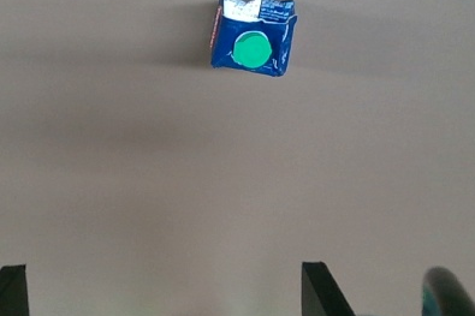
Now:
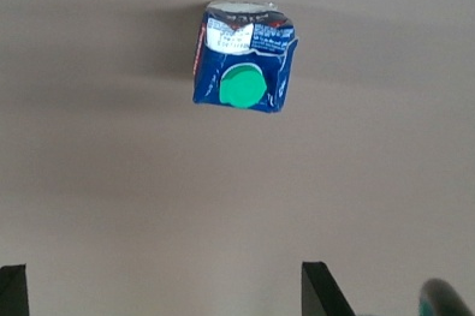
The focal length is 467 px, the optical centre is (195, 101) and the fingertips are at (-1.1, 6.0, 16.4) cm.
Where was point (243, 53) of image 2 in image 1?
[253, 21]
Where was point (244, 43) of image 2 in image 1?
[254, 14]
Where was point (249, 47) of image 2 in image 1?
[257, 17]
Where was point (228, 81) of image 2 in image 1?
[240, 44]
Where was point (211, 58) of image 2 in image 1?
[226, 25]
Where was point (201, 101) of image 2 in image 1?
[217, 64]
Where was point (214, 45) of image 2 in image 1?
[229, 14]
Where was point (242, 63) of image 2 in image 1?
[252, 30]
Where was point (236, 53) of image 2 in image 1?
[247, 21]
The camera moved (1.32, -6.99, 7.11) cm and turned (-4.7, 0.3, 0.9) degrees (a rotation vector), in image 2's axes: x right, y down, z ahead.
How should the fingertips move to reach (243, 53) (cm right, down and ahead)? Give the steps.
In image 1: (253, 21)
Lens distortion: small
Without the rotation = (253, 21) rotated by (4.7, -0.3, -0.9) degrees = (250, -20)
Disparity in y = -20 - 53 = -73 px
Pixels from centre = -20 - 101 = -121 px
Depth = (focal length * move down - pixels from centre * move ahead) / disparity = (467 * (-6.99) - (-121) * 7.11) / (-73) = (-3264.33 - (-860.31)) / (-73) = -2404.02 / (-73) = 32.9 cm
Right of the camera = (x - centre x) * depth / focal length = (243 - 195) * 32.9 / 467 = 3.4 cm
Down from the camera = (y - centre y) * depth / focal length = (53 - 101) * 32.9 / 467 = -3.4 cm
Offset = (right, down, depth) - fingertips = (3.4, -3.4, 32.9) - (-1.1, 6.0, 16.4) = (4.5, -9.4, 16.5) cm
Between the fingers? no
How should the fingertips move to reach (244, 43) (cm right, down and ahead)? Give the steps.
In image 1: (254, 14)
Lens distortion: small
Without the rotation = (254, 14) rotated by (4.7, -0.3, -0.9) degrees = (251, -27)
Disparity in y = -27 - 43 = -70 px
Pixels from centre = -27 - 101 = -128 px
Depth = (focal length * move down - pixels from centre * move ahead) / disparity = (467 * (-6.99) - (-128) * 7.11) / (-70) = (-3264.33 - (-910.08)) / (-70) = -2354.25 / (-70) = 33.6 cm
Right of the camera = (x - centre x) * depth / focal length = (244 - 195) * 33.6 / 467 = 3.5 cm
Down from the camera = (y - centre y) * depth / focal length = (43 - 101) * 33.6 / 467 = -4.2 cm
Offset = (right, down, depth) - fingertips = (3.5, -4.2, 33.6) - (-1.1, 6.0, 16.4) = (4.6, -10.2, 17.2) cm
Between the fingers? no
